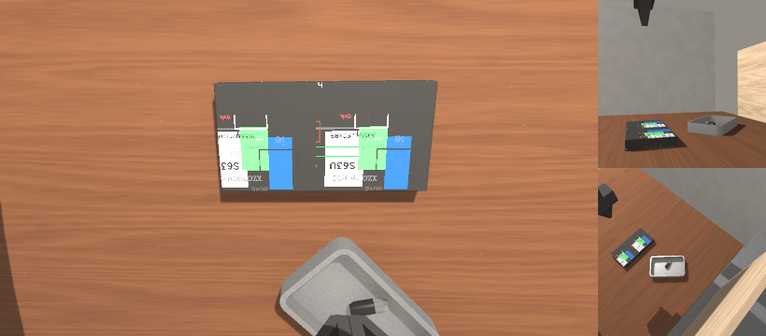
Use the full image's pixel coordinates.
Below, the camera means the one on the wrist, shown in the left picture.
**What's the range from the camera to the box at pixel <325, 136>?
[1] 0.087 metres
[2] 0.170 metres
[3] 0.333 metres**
3

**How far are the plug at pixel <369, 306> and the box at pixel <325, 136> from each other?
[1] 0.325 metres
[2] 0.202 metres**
2

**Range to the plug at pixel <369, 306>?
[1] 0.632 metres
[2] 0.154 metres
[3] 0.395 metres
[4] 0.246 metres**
3

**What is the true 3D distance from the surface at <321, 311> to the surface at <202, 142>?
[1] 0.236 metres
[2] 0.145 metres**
1

